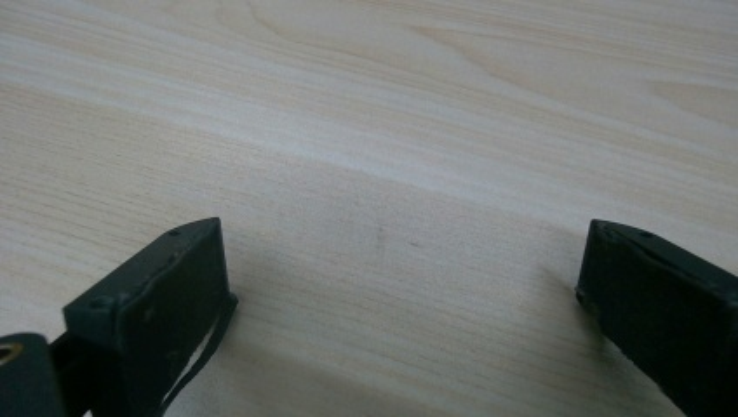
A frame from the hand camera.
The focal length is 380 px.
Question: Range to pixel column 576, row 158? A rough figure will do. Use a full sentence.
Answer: Along the camera's viewing axis, pixel column 576, row 158 is 5 inches out.

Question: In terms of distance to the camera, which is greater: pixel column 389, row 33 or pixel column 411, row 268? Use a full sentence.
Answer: Between pixel column 389, row 33 and pixel column 411, row 268, the object deeper in the scene is pixel column 389, row 33.

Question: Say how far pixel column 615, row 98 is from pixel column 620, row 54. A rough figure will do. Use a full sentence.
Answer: The vector from pixel column 615, row 98 to pixel column 620, row 54 has a length of 1 inch.

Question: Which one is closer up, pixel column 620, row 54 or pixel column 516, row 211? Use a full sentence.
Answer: Comparing pixel column 620, row 54 and pixel column 516, row 211, the smaller distance from the camera belongs to pixel column 516, row 211.

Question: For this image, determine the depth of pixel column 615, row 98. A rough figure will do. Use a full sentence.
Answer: The photo places pixel column 615, row 98 at a depth of 5 inches.

